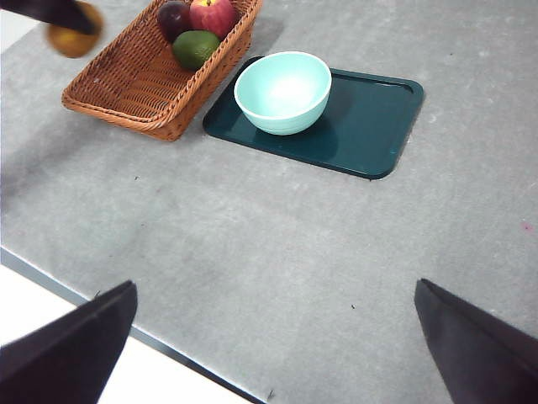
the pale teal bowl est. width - 117 mm.
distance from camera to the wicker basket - 592 mm.
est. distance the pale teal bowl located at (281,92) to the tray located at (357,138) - 124 mm.
